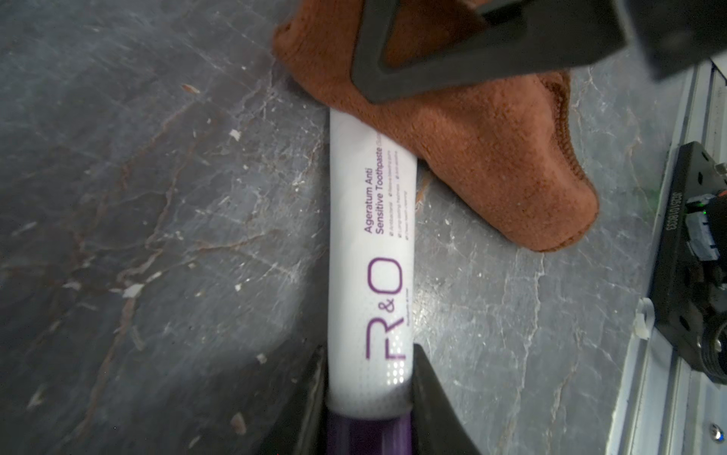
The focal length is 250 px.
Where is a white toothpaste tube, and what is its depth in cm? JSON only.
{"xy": [372, 166], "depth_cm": 10.2}
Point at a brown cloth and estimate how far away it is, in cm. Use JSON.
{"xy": [488, 133], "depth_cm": 10.4}
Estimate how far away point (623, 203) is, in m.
0.196
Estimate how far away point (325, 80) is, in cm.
10.9
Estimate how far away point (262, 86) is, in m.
0.118
